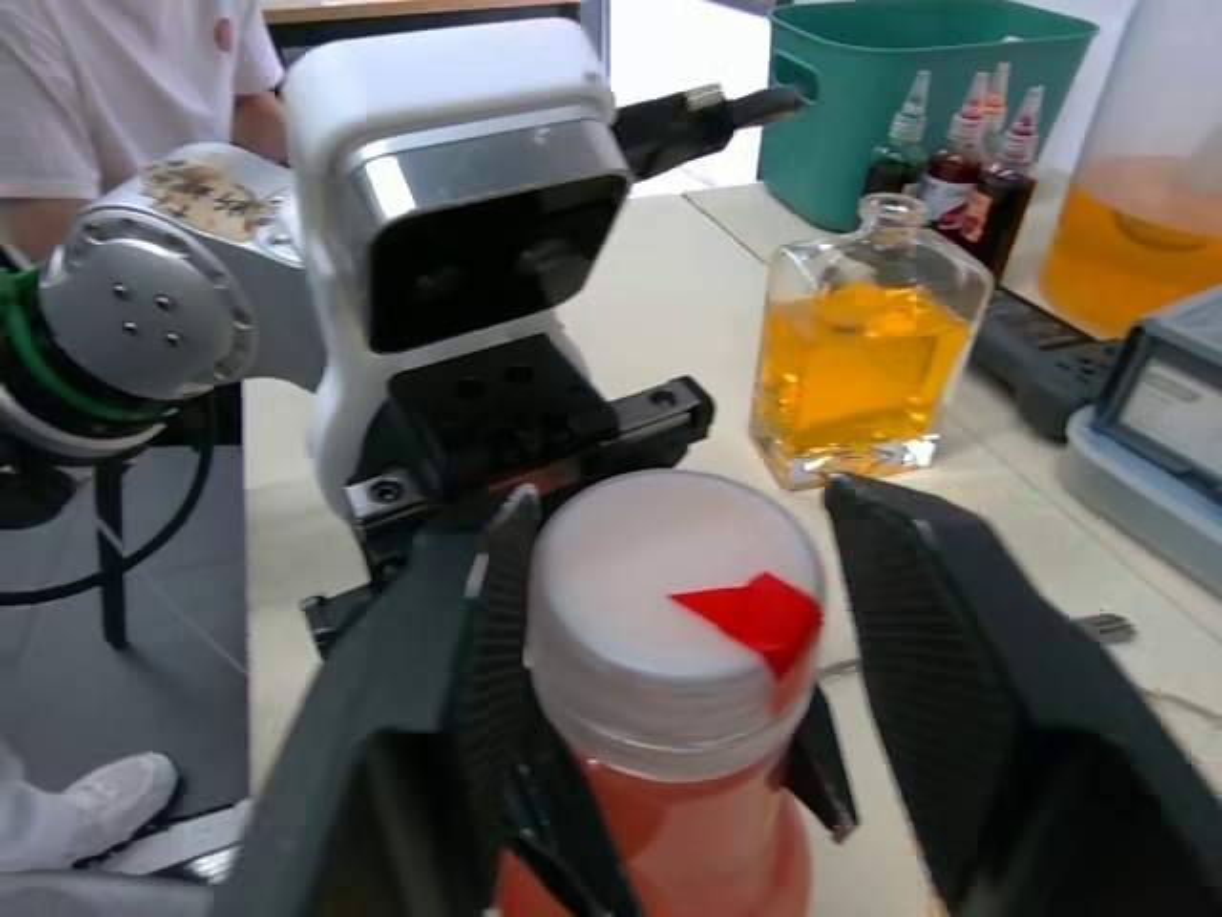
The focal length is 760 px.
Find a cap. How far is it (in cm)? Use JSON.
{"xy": [669, 614], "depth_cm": 9.2}
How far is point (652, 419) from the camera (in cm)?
15.2
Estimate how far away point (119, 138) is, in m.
0.823
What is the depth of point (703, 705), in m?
0.086
